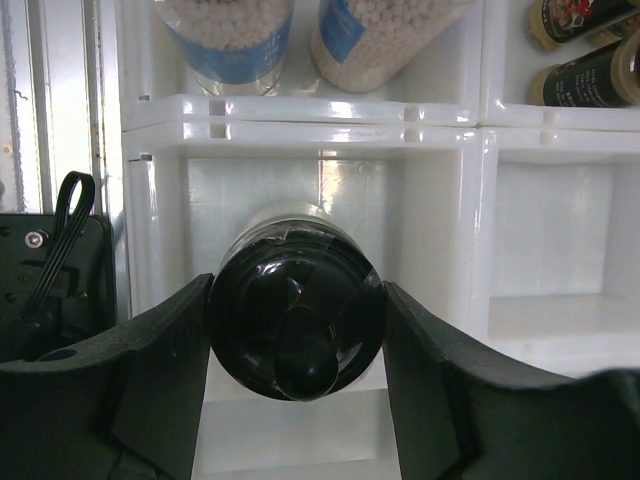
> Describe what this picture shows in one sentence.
A gripper with two dark fingers holds a container by its shiny black top above a white bin, with other white bins holding bottles and jars around it.
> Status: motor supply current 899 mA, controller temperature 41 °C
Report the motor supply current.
899 mA
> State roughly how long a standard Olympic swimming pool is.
An Olympic swimming pool is 50 metres long.
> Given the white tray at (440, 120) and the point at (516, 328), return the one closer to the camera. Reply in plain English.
From the camera's viewpoint, the closer of the white tray at (440, 120) and the point at (516, 328) is the white tray at (440, 120).
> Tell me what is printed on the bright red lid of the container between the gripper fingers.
The lid is black, not red, with no visible print.
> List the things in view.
Gripper fingers, black-topped container, white bins, bottles of pale pellets, dark-labelled jars, black cable, metal rails
